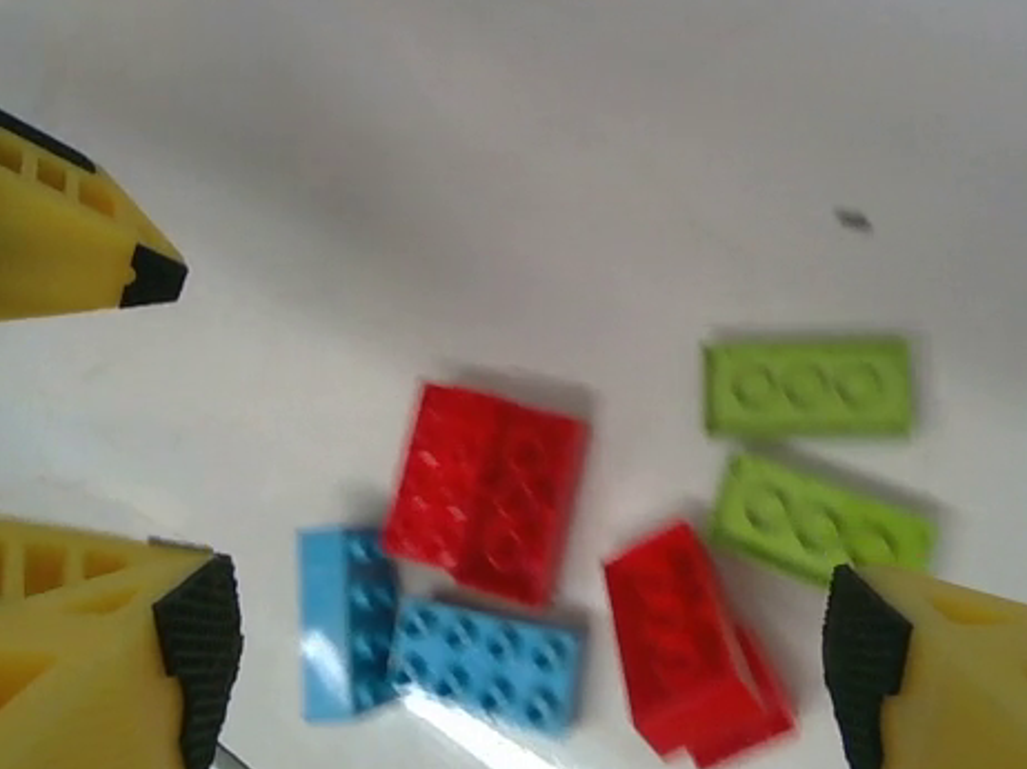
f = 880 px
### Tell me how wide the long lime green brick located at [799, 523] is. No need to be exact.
about 3 cm

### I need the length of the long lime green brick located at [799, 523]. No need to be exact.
about 6 cm

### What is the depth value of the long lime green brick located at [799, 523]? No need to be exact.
about 27 cm

